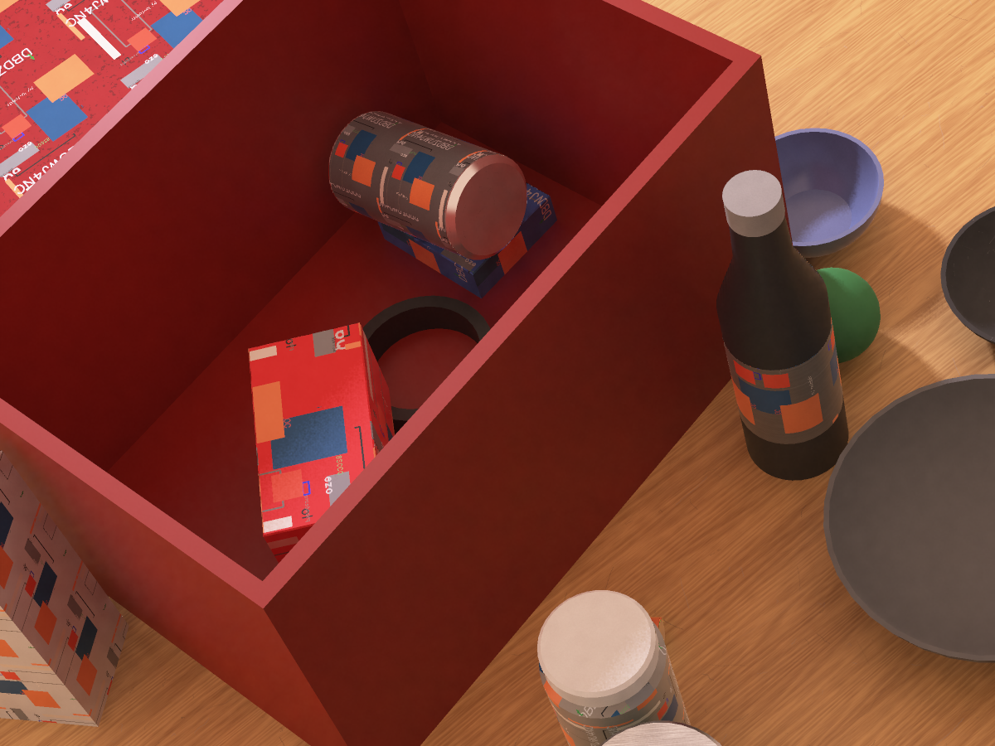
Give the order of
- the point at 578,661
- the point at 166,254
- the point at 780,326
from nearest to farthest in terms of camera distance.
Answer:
the point at 578,661 → the point at 780,326 → the point at 166,254

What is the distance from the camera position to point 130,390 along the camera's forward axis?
139.4 centimetres

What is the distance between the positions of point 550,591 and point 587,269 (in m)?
0.226

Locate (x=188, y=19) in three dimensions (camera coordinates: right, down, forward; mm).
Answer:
(-354, -405, 2582)

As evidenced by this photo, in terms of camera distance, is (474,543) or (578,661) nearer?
(578,661)

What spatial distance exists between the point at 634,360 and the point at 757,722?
0.209 meters

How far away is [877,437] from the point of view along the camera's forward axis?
1268 mm

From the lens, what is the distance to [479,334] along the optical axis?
138.2 cm

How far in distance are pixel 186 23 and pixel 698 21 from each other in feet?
3.850

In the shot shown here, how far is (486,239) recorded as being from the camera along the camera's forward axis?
1.369m

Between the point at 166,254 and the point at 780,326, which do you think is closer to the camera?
the point at 780,326

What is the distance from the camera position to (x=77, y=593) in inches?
50.39

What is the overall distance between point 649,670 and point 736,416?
27.2cm

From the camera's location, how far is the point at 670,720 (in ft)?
3.777

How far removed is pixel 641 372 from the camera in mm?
1264

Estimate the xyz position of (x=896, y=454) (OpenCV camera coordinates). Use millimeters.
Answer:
(226, 46, 1276)

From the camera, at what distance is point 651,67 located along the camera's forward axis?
1271 millimetres
